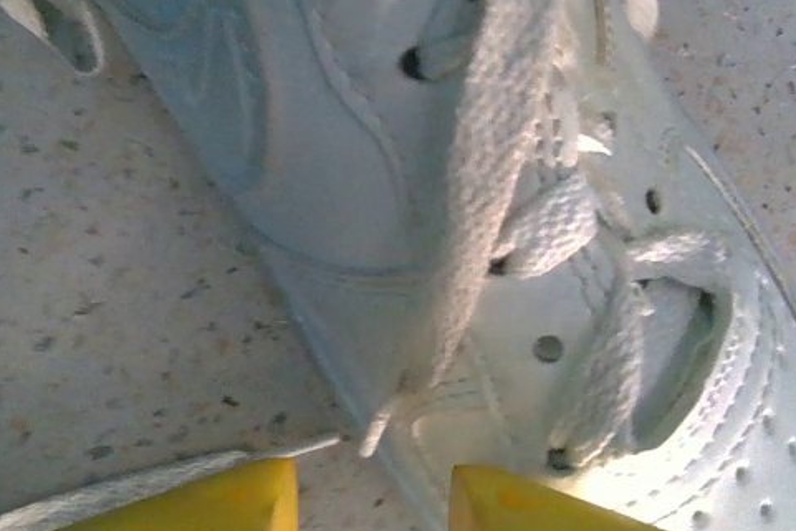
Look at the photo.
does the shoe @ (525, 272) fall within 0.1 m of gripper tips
Yes

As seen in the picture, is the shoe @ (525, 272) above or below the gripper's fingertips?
Above

